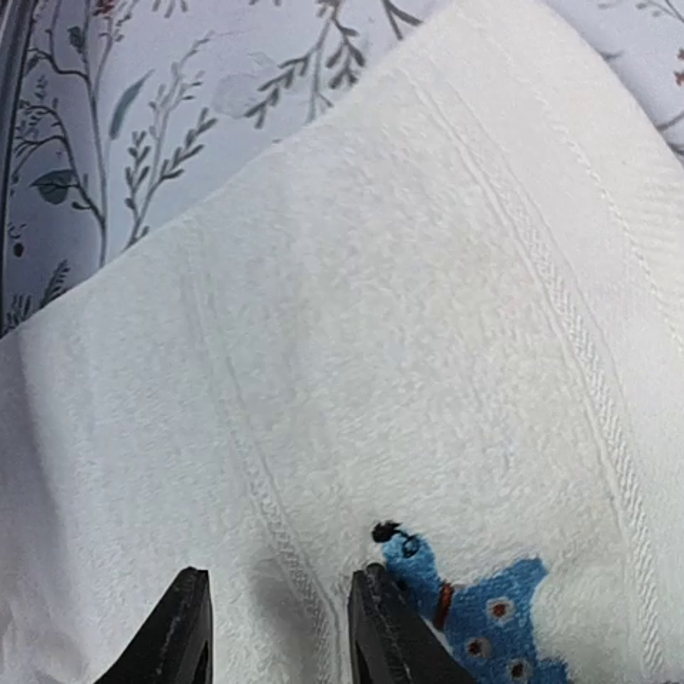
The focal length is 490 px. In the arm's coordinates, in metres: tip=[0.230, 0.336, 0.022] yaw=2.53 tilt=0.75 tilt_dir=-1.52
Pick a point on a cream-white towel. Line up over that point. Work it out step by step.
Cream-white towel: pixel (441, 321)
Spot straight below the gripper: (302, 573)
Gap right in the picture ≈ 0.033 m
Gap up in the picture ≈ 0.055 m
Picture right, in the arm's axes = (cos(yaw), sin(yaw)) = (cos(2.53), sin(2.53)) = (-0.819, 0.574)
Picture up, in the arm's axes = (-sin(yaw), cos(yaw)) = (-0.574, -0.819)
Move = gap right × picture right + gap up × picture up = 0.033 × (-0.819, 0.574) + 0.055 × (-0.574, -0.819) = (-0.059, -0.026) m
Goal = tip + move = (0.230, 0.336) + (-0.059, -0.026) = (0.171, 0.310) m
Distance to move = √((-0.059)² + (-0.026)²) = 0.064 m
Lined up before moving (within 0.02 m)? 0.064 ≥ 0.02, so no
